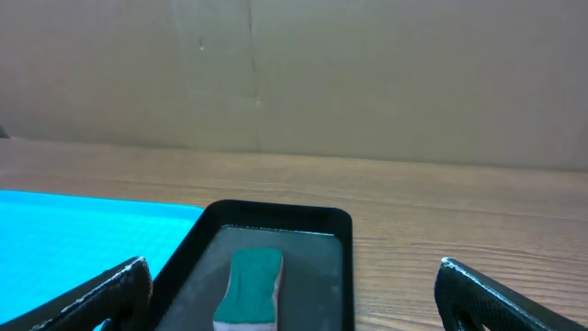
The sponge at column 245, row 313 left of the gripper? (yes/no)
yes

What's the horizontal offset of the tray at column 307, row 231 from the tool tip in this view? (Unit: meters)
right: 0.019m

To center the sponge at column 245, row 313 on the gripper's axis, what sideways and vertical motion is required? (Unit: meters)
left: 0.041m / down: 0.156m

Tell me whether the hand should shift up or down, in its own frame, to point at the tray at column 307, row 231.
down

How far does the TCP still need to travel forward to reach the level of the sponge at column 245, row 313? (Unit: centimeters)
about 11.1cm

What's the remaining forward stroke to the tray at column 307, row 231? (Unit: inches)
about 9.9in

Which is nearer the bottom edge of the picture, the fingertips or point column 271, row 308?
point column 271, row 308

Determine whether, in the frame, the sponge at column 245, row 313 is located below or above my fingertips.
below

